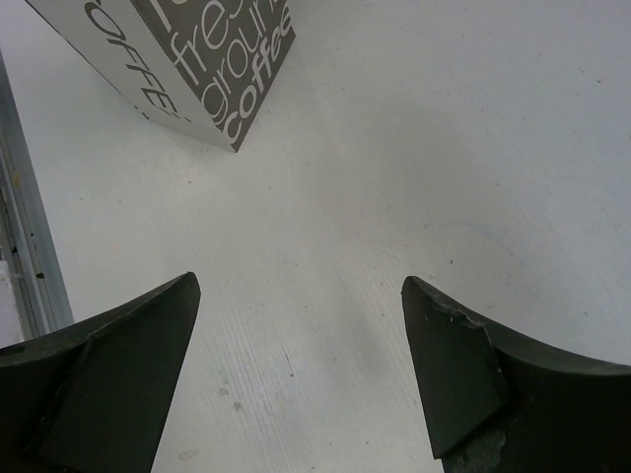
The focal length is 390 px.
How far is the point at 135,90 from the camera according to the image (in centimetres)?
29.6

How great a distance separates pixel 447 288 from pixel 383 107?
0.529 feet

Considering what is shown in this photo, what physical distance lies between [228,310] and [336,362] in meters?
0.095

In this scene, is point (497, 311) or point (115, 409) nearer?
point (115, 409)

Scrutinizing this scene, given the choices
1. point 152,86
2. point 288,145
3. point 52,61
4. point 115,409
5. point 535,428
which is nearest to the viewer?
point 535,428

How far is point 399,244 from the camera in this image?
30.6cm

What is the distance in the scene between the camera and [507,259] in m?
0.295

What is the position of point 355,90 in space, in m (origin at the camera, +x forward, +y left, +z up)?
(0.339, -0.035, 0.134)

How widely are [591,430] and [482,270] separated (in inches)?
10.12

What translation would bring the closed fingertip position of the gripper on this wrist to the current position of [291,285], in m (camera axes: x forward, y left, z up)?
(0.159, 0.013, -0.018)

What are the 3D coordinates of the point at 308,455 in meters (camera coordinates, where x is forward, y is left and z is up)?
(0.281, 0.006, -0.156)

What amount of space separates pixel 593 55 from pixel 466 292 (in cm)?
23.1

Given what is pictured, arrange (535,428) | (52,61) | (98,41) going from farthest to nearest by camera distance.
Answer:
1. (52,61)
2. (98,41)
3. (535,428)

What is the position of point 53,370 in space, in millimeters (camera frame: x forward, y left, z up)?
(69, 48, -23)

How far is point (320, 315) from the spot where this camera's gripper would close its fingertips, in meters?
0.157

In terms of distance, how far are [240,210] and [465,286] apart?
0.191 m

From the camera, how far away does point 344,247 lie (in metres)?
0.310

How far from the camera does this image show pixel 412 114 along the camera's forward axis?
32.8 centimetres

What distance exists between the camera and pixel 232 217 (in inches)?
12.82

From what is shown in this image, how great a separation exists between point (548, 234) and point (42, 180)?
1.438 ft

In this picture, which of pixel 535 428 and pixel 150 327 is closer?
pixel 535 428

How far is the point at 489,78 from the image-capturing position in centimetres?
32.8

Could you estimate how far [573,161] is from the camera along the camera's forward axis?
12.03 inches

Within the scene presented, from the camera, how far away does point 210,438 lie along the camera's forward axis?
0.952 ft

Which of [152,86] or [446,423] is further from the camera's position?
[152,86]

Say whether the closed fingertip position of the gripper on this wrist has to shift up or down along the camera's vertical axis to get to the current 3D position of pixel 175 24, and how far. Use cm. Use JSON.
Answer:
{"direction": "up", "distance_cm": 13.9}

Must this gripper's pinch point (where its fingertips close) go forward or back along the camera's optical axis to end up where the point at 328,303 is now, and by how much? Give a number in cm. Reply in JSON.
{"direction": "forward", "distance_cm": 15.3}
